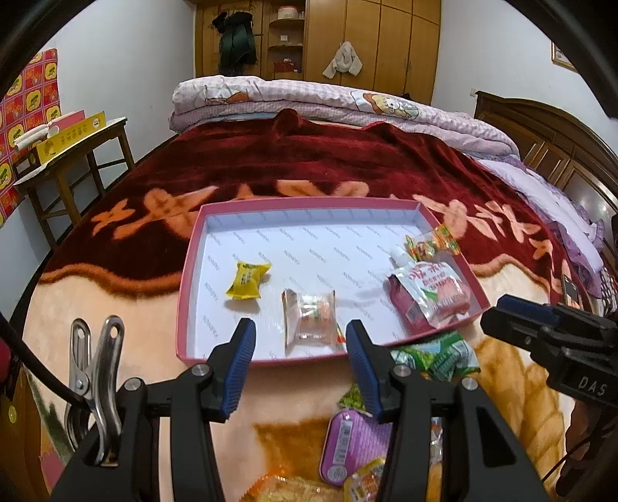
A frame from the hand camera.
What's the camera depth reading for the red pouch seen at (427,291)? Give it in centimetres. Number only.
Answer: 18.0
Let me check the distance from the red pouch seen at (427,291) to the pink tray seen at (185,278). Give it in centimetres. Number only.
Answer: 20.3
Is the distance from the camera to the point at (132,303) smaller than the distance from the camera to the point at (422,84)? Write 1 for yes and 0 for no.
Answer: 1
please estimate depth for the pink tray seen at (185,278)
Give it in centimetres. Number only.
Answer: 17.9
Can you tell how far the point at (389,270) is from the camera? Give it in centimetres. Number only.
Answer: 23.7
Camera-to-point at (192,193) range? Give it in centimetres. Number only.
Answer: 32.1
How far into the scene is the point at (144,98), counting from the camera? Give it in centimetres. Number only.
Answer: 138.9
